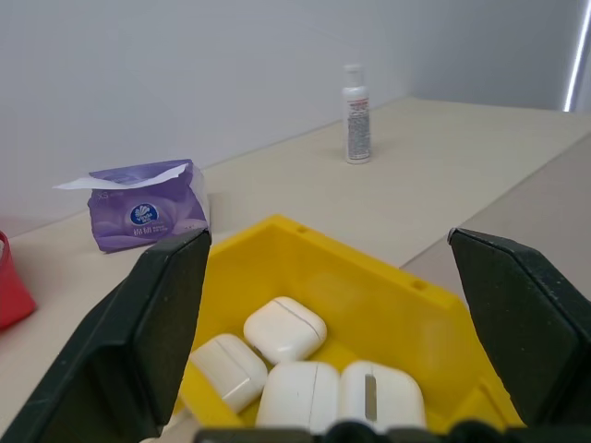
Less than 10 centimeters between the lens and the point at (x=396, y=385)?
No.

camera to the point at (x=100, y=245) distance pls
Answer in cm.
41.4 centimeters.

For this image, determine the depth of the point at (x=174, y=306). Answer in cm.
7.3 centimeters.

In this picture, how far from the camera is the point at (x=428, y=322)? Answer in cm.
17.3 centimeters.

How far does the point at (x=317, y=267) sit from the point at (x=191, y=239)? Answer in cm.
14.9 centimeters.

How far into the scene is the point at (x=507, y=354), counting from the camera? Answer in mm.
76 millimeters.

